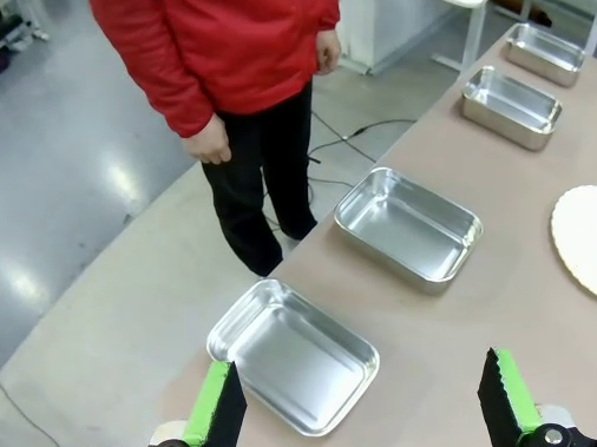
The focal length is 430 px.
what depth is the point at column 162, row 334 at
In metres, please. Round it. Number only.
1.52
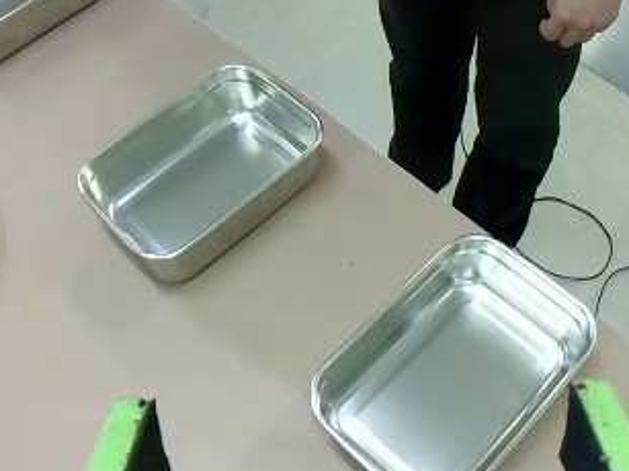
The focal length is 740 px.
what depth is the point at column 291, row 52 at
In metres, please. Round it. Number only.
1.98
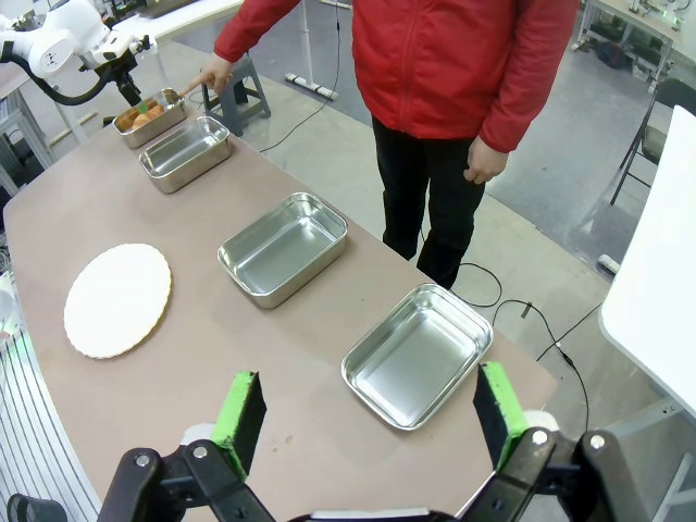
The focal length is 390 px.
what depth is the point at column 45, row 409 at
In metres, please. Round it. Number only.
0.61
